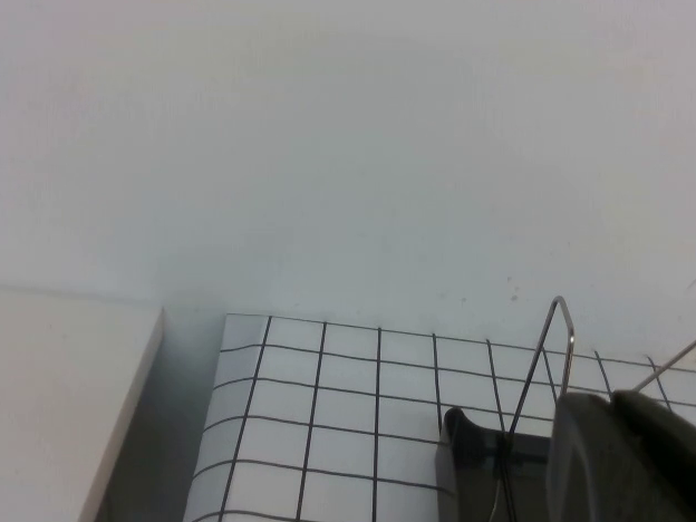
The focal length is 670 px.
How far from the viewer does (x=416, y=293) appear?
0.610m

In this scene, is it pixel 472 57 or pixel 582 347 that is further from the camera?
pixel 582 347

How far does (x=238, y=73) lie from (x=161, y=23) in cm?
6.1

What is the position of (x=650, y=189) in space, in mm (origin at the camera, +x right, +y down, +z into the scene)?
(243, -58, 548)

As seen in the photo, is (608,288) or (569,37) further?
(608,288)

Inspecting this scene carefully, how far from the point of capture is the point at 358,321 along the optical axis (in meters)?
0.629

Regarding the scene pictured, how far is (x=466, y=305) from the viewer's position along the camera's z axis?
0.615m

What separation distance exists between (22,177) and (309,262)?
24.3cm

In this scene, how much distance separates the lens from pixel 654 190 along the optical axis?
548mm

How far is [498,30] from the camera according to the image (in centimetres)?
47.6

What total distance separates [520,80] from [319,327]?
279 mm

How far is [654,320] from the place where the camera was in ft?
2.040

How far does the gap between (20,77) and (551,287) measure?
0.462m

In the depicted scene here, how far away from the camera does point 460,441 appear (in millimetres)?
502

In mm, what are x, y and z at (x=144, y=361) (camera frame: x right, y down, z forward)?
(-171, 85, 566)

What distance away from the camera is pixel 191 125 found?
52.0cm

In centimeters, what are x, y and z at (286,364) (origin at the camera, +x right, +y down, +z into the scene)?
(-5.4, 8.9, 58.0)

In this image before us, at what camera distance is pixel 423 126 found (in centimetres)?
51.8

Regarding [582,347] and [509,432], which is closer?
[509,432]

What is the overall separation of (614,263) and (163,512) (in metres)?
0.570

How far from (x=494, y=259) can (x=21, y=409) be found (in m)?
0.395
